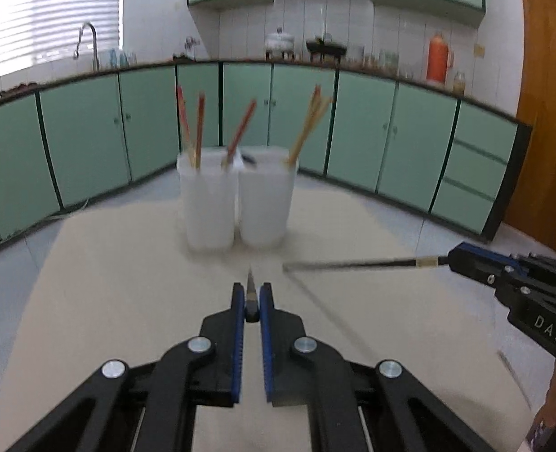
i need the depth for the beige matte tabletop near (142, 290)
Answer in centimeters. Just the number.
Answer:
29.4
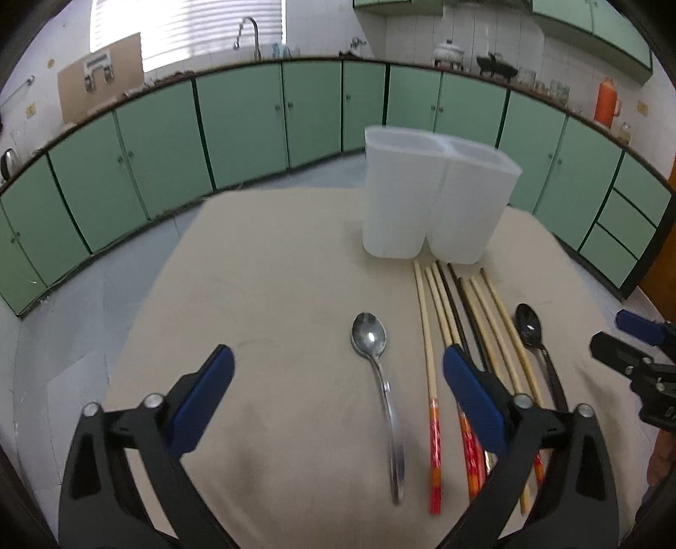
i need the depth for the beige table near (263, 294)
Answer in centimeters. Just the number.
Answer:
22.5
